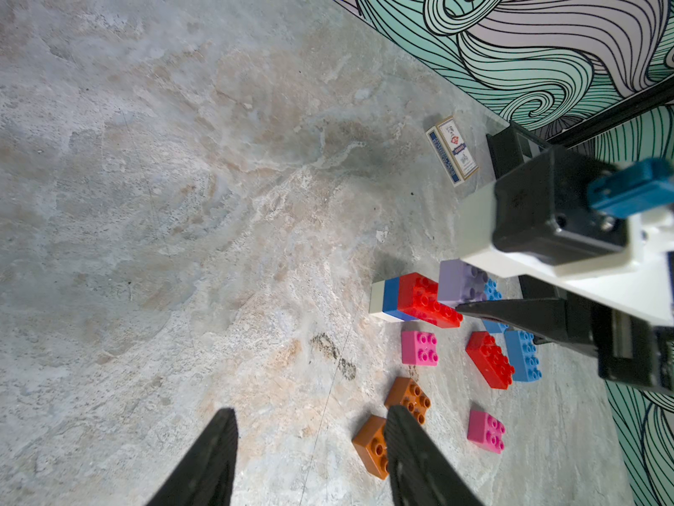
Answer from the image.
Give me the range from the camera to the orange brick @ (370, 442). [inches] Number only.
9.7

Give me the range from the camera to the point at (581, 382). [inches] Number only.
22.1

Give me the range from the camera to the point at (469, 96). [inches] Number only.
22.6

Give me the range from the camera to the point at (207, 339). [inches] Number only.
8.0

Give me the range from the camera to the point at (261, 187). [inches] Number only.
10.3

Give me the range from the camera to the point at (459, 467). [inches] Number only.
12.2

